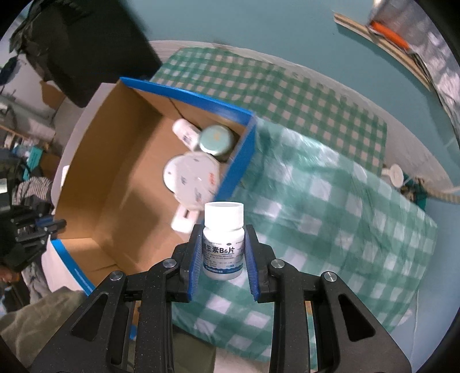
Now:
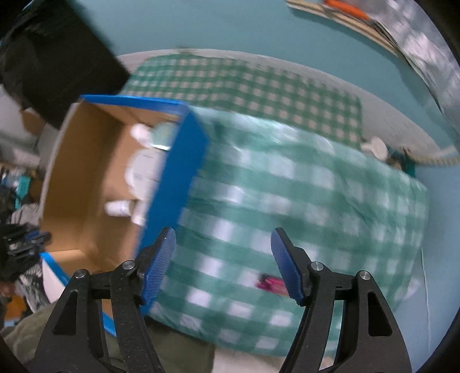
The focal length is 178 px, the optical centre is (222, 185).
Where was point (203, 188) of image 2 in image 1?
[243, 199]
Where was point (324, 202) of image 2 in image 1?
[351, 229]
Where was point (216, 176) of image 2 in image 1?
[257, 188]
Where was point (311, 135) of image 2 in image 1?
[350, 161]
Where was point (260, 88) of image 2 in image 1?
[295, 98]
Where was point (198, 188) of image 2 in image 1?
[238, 197]
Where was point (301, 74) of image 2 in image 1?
[335, 90]
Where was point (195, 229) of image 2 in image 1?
hidden
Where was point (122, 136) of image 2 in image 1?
[158, 128]
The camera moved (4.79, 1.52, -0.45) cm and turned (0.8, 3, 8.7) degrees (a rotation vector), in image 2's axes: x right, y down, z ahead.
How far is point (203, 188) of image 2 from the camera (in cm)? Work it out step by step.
Match in image 1: (243, 199)
Lens distortion: small
Without the rotation = (243, 199) rotated by (-0.8, -3, -8.7) degrees = (236, 199)
Parallax in x = 236 - 203 = 33 px
Pixels from centre = 236 - 222 = 14 px
Depth = (focal length * move right - pixels from centre * move ahead) / parallax = (178 * 4.79 - 14 * (-0.45)) / 33 = (852.62 - (-6.3)) / 33 = 858.92 / 33 = 26.0 cm
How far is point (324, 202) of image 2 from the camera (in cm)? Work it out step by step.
Match in image 1: (351, 229)
Lens distortion: too large to triangulate
Depth ~ 23.4 cm
